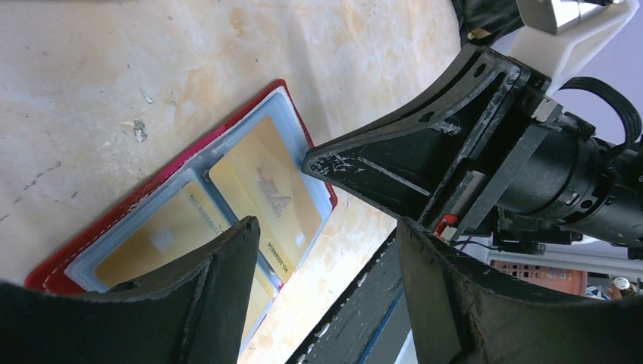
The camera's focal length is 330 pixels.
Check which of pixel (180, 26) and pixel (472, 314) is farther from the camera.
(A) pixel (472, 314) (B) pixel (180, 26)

(B) pixel (180, 26)

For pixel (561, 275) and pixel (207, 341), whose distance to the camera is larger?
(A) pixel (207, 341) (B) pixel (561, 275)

(B) pixel (561, 275)

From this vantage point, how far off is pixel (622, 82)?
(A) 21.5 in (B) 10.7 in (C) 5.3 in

(A) 21.5 in

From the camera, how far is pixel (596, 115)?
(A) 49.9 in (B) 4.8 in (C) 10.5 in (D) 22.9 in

(D) 22.9 in

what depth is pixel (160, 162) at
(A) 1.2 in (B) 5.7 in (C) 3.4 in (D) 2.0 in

(B) 5.7 in

